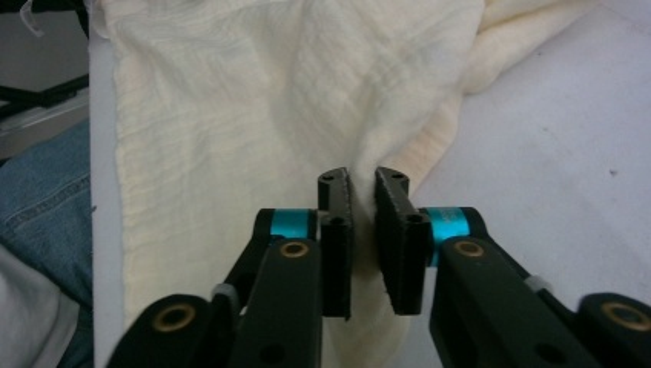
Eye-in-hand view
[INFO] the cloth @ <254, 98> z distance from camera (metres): 0.166
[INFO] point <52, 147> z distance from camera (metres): 0.297
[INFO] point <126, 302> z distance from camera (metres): 0.129
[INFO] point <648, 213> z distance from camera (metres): 0.110
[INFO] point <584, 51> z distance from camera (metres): 0.147
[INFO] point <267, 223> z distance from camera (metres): 0.084
